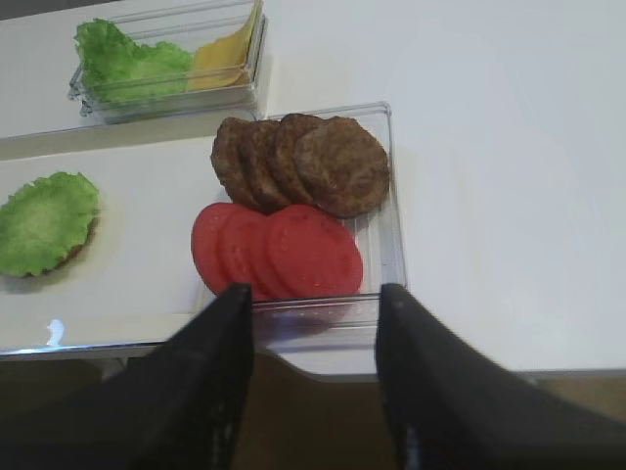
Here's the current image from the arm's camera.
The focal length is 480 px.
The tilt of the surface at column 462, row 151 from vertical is 90 degrees.
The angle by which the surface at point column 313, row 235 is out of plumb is 53 degrees.
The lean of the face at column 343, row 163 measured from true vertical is 50 degrees.
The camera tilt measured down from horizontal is 53 degrees.
